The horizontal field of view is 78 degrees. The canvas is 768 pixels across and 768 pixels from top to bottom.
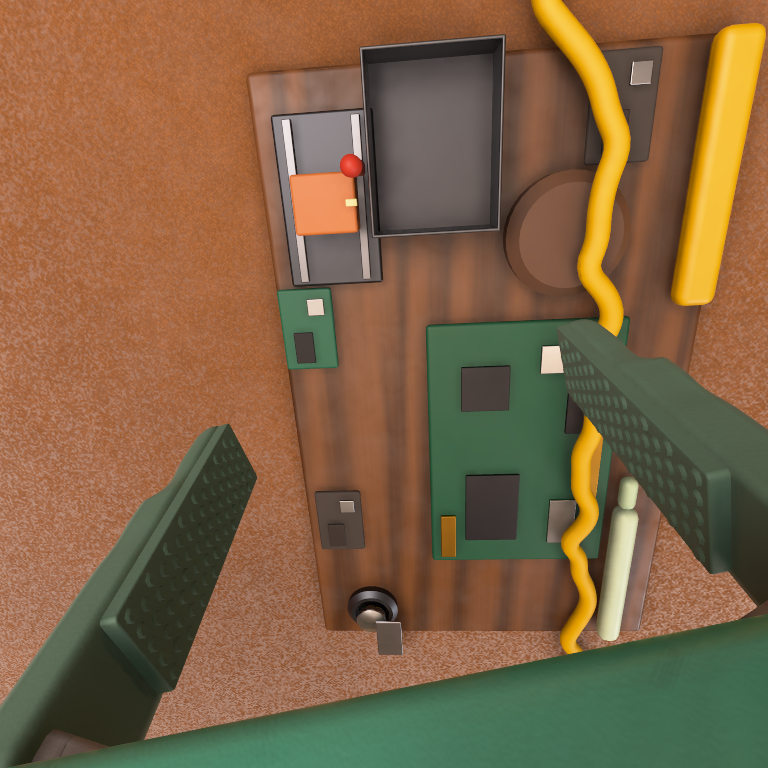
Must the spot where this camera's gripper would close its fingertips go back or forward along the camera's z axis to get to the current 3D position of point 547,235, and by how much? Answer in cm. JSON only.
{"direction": "forward", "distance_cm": 27.6}

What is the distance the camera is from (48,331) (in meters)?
0.523

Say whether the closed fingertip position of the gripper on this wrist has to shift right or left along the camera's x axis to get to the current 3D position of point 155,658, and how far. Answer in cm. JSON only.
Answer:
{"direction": "left", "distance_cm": 4.7}

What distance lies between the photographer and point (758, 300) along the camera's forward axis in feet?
1.542

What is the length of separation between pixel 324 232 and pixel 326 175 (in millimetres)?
46

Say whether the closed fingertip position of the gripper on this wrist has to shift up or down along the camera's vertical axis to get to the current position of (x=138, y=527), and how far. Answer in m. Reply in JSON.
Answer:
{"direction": "down", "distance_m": 0.026}

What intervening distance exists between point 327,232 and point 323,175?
0.151ft

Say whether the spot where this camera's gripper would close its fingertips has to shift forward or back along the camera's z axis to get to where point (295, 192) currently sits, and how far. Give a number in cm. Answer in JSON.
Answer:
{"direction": "forward", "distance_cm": 26.2}

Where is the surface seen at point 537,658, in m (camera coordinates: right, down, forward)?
(0.216, 0.386, 0.669)

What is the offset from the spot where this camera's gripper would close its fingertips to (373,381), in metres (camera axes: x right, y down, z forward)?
(-0.015, -0.010, 0.366)

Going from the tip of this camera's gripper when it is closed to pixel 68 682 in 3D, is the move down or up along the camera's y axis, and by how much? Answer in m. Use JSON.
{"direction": "down", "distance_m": 0.041}

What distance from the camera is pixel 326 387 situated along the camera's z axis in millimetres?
517

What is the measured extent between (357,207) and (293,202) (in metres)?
0.055

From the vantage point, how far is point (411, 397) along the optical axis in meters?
0.516

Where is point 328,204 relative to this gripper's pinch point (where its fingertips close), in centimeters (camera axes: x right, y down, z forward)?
(-5.1, -16.2, 26.5)

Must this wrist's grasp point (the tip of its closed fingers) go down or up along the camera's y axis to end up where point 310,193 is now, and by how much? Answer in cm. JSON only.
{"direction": "up", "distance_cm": 17.0}

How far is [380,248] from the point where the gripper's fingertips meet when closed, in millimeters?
335

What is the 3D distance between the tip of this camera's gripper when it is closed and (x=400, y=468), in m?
0.415

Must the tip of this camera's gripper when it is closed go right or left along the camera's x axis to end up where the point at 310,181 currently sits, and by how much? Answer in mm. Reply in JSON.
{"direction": "left", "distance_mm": 66}

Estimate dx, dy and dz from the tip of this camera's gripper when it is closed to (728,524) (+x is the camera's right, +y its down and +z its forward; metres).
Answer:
(0.051, 0.015, -0.070)
